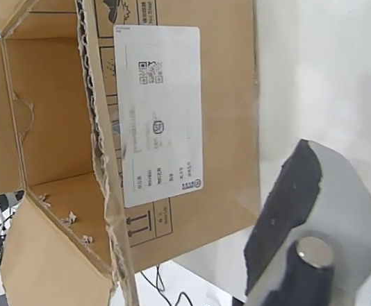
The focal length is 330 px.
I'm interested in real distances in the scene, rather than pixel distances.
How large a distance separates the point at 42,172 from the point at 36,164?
15 millimetres

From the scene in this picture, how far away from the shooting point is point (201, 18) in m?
0.25

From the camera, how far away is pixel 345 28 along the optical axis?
24.4 centimetres

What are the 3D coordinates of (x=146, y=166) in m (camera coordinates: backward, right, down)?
(-0.241, -0.031, 0.011)

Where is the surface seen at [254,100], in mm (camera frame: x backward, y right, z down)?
(-310, 57, -46)

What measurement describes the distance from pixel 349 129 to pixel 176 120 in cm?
12.4

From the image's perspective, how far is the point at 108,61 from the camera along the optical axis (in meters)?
0.21

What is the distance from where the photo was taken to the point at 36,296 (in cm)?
29.9

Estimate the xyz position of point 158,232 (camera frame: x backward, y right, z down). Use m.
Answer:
(-0.257, -0.023, 0.062)

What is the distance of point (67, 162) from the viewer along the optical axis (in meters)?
0.49

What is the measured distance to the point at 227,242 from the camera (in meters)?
0.39

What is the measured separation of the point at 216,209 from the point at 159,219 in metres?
0.06

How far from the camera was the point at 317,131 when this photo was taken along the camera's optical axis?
27.7 centimetres

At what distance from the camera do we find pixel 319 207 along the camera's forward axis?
9.1 cm

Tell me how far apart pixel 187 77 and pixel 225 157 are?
79mm

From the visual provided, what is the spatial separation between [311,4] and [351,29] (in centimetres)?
3.6

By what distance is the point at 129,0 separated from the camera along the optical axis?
212mm
